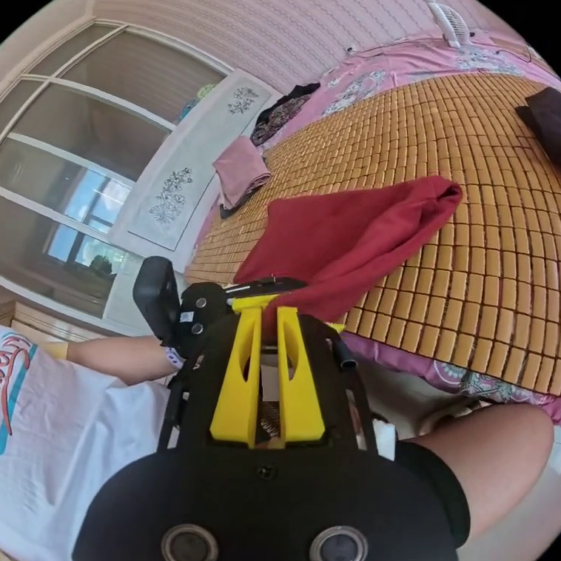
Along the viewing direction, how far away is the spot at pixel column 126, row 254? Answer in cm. 109
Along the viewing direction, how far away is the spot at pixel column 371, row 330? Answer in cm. 27
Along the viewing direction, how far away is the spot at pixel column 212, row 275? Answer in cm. 77
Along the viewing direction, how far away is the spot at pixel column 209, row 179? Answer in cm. 124
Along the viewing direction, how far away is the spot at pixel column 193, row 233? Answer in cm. 122
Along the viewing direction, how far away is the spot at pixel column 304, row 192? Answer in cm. 55
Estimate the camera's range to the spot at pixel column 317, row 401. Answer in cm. 6
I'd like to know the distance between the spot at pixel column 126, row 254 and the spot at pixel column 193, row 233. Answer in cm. 46
